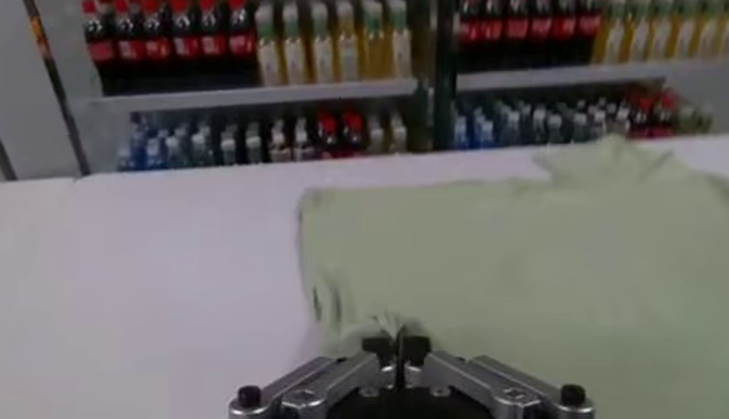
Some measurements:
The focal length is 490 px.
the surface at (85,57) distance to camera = 1.30 meters.
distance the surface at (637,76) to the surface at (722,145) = 0.81 meters.
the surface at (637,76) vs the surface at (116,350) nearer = The surface at (116,350).
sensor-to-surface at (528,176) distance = 0.66 meters.
